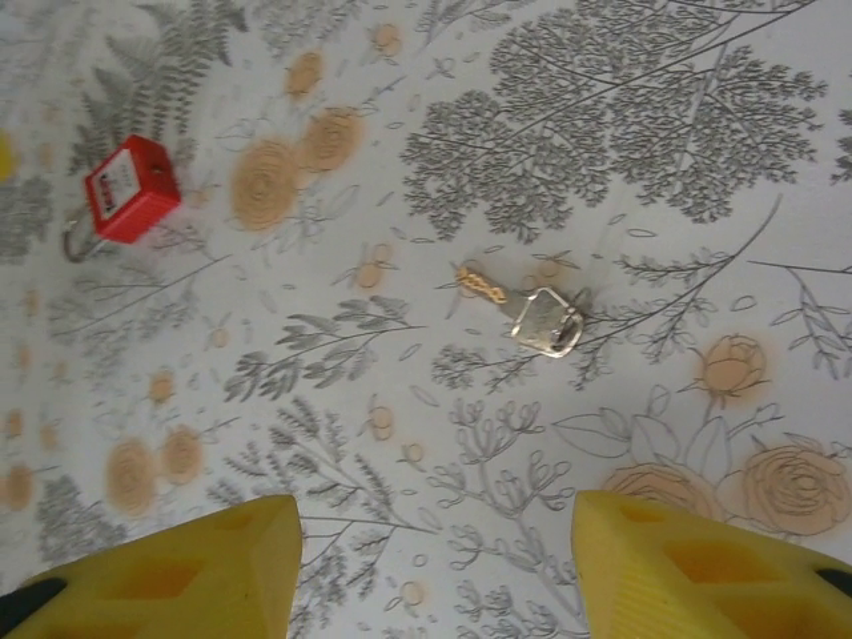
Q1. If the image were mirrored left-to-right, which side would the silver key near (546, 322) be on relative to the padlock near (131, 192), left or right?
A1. left

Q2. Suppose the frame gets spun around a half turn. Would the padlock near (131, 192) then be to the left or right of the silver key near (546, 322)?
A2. right

